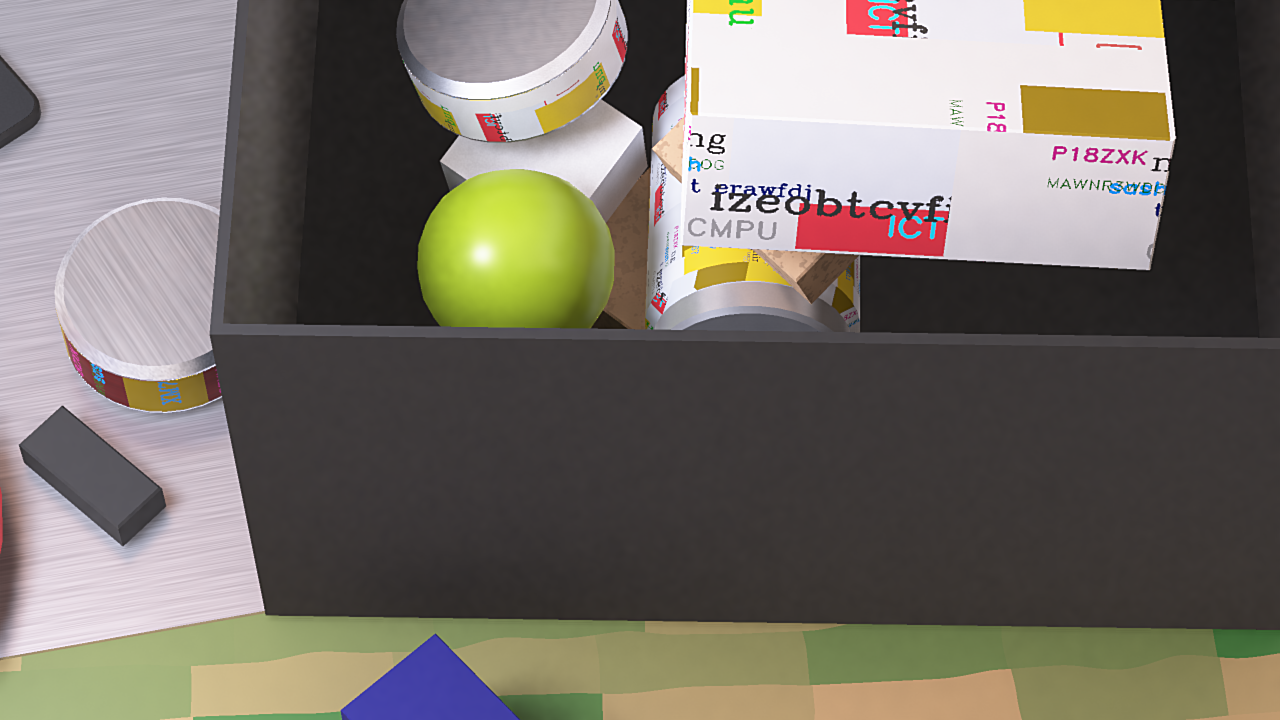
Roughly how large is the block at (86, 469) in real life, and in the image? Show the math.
Physical span ≈ 5.9 cm
Edges: (37, 428), (148, 522)
Span in pixels = √((148 − 37)² + (522 − 428)²) = 145 px
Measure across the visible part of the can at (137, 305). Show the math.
Physical span ≈ 8.5 cm
Edges: (136, 202), (139, 410)
Span in pixels = √((139 − 136)² + (410 − 202)²) = 208 px
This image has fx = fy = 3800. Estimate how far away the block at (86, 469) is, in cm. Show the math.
Depth = focal length × physical span / span in pixels = 3800 × 5.9 / 145 = 154.6 cm
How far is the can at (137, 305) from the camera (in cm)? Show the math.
Depth = focal length × physical span / span in pixels = 3800 × 8.5 / 208 = 155.3 cm
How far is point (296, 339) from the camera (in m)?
1.295
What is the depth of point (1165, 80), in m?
1.323
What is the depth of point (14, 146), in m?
1.592
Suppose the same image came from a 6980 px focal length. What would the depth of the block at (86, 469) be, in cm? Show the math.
Depth = focal length × physical span / span in pixels = 6980 × 5.9 / 145 = 284.0 cm
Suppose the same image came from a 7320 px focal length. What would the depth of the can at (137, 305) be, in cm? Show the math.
Depth = focal length × physical span / span in pixels = 7320 × 8.5 / 208 = 299.1 cm
